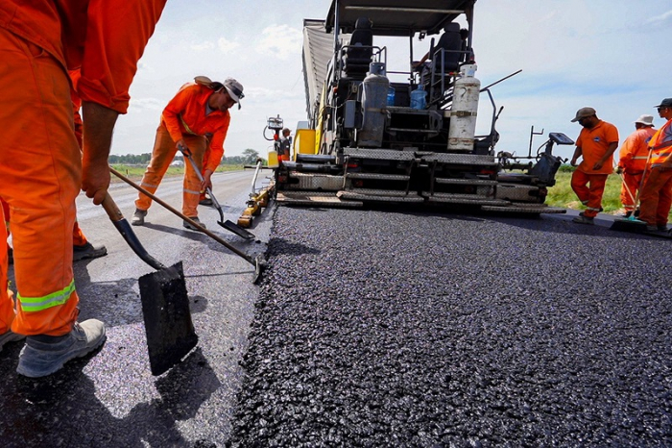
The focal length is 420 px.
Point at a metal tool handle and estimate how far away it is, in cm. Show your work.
Position in the image: (184, 218)
Opposite edges: (109, 168), (255, 264)
Span in the image = √((255 - 109)² + (264 - 168)²) = 175 px
Actual span ≈ 121.8 cm
Distance from the camera = focal length · actual span / span in the image = 420 · 121.8 / 175 = 292.3 cm
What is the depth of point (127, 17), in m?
1.85
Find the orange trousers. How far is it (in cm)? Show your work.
Position in the image: (163, 163)
Opposite edges: (182, 213), (184, 134)
Span in the image = √((184 - 182)² + (213 - 134)²) = 79 px
Actual span ≈ 84.4 cm
Distance from the camera = focal length · actual span / span in the image = 420 · 84.4 / 79 = 448.7 cm
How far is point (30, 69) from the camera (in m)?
1.75
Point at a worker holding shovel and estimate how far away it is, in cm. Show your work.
Position in the image: (191, 139)
Opposite edges: (141, 224), (216, 82)
Span in the image = √((216 - 141)² + (224 - 82)²) = 161 px
Actual span ≈ 165.3 cm
Distance from the camera = focal length · actual span / span in the image = 420 · 165.3 / 161 = 431.2 cm
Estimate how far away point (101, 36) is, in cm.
183.7
